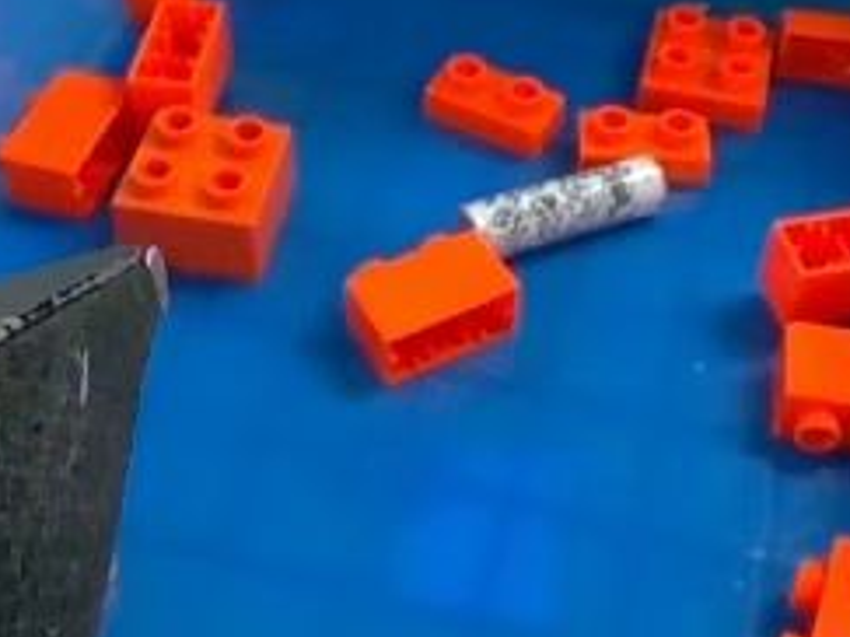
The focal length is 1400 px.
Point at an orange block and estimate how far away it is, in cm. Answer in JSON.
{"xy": [208, 187], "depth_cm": 28.4}
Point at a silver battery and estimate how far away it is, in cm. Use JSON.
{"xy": [578, 204], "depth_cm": 30.0}
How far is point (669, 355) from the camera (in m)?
0.287
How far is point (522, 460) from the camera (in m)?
0.266
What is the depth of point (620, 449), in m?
0.269
